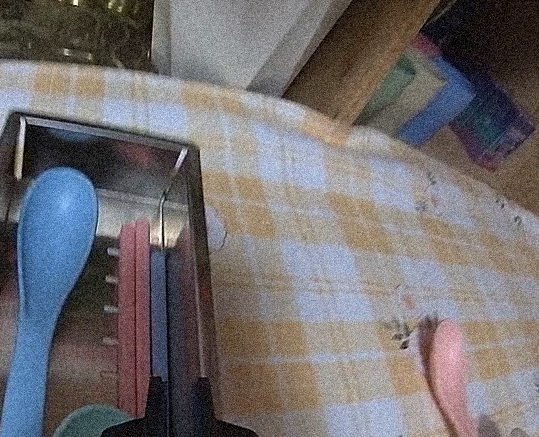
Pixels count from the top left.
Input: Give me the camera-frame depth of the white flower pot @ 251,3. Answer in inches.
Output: 10.8 in
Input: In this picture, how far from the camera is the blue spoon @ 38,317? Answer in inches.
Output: 5.8 in
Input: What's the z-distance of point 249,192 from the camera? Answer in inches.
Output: 11.2 in
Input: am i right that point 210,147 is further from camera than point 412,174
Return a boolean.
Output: False
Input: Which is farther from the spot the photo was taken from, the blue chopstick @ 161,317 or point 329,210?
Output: Point 329,210
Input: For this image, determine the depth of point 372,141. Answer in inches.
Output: 15.4 in
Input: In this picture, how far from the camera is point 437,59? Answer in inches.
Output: 19.6 in
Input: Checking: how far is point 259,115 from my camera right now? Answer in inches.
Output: 12.8 in
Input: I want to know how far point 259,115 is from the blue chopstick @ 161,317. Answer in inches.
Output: 7.4 in
